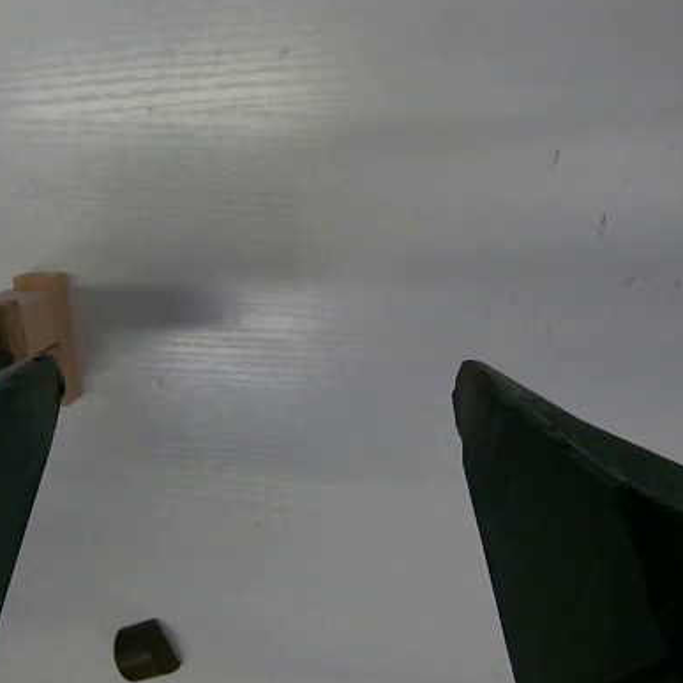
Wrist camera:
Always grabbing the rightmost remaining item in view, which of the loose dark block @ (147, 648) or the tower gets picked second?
the tower
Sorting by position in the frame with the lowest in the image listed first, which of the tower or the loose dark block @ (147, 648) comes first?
the loose dark block
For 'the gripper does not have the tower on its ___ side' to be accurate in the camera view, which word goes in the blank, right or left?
right
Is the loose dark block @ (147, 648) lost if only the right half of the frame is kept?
yes
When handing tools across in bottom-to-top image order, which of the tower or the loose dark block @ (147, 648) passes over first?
the loose dark block
